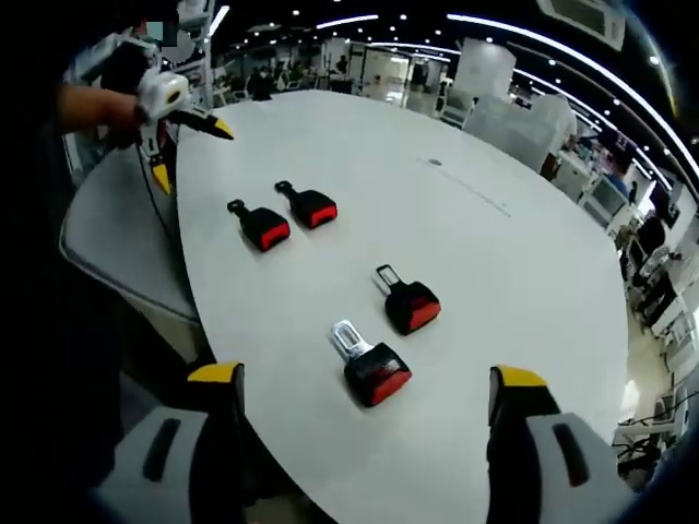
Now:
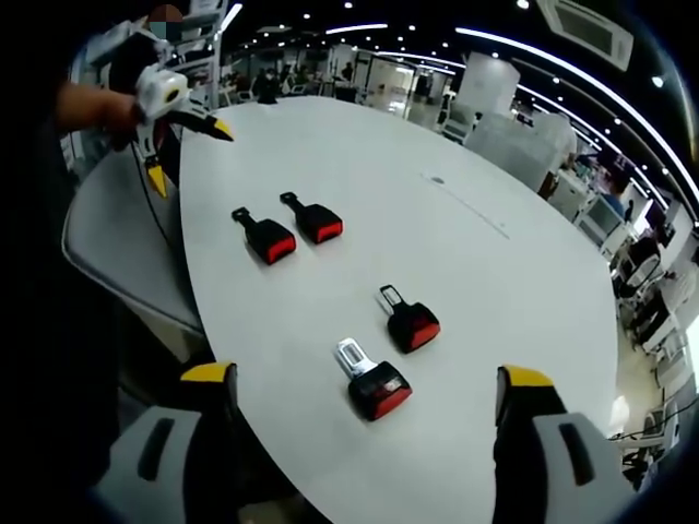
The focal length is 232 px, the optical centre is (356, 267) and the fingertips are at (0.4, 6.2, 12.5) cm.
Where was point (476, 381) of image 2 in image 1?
[477, 363]
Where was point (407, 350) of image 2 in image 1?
[406, 332]
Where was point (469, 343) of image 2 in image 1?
[469, 323]
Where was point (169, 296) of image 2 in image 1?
[167, 289]
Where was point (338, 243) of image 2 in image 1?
[333, 228]
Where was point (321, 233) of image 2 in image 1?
[315, 217]
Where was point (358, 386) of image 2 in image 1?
[354, 370]
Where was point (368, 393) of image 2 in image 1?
[365, 376]
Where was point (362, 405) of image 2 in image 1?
[358, 390]
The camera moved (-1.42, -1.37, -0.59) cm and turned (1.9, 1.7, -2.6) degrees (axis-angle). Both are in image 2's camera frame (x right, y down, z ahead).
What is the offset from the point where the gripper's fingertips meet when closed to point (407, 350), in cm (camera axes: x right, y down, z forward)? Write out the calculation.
In image 1: (406, 332)
Lens distortion: too large to triangulate
Depth ≈ 24.0 cm
Right of the camera ≈ 5.6 cm
Down from the camera ≈ 9.2 cm
From the fingertips = (right, down, depth) − fingertips = (5.6, 9.2, 24.0) − (0.4, 6.2, 12.5) = (5.2, 3.0, 11.5) cm
If I closed now, would that point be between the fingertips? no
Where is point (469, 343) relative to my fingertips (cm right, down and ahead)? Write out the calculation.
In image 1: (469, 323)
Lens distortion: large, but it mostly cancels out here
With the camera's turn undone = (469, 323) rotated by (-1.9, -1.7, 2.6) degrees = (459, 335)
Parallax in x = 459 − 469 = -10 px
Pixels from centre = 459 − 356 = 103 px
Depth = (focal length × move right − pixels from centre × move ahead) / parallax = (232 × (-1.42) − 103 × (-0.59)) / (-10) = (-329.44 − (-60.77)) / (-10) = -268.67 / (-10) = 26.9 cm
Right of the camera ≈ 14.9 cm
Down from the camera ≈ 10.0 cm
From the fingertips = (right, down, depth) − fingertips = (14.9, 10.0, 26.9) − (0.4, 6.2, 12.5) = (14.5, 3.8, 14.4) cm
If I closed now, would that point be between the fingertips? no
